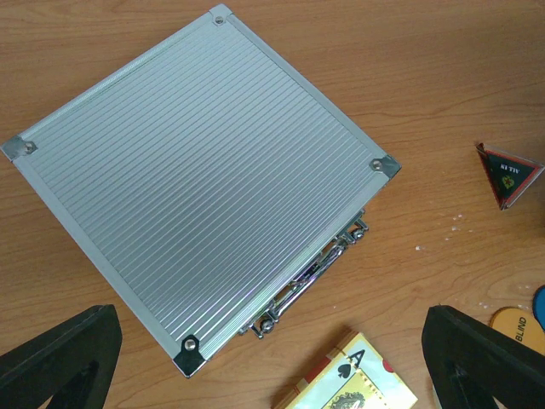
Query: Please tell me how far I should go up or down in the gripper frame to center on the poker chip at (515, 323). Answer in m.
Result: 0.142 metres down
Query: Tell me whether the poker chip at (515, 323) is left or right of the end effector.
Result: right
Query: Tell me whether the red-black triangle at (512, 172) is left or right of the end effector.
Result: right
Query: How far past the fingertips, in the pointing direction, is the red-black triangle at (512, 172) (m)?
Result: 0.237 metres
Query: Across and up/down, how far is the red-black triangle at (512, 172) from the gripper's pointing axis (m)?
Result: 0.236 metres right; 0.035 metres down
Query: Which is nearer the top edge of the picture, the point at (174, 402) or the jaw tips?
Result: the jaw tips
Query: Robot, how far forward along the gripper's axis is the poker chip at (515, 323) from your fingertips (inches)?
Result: 5.8 inches
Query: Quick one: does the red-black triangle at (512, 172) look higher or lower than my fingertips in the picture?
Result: higher
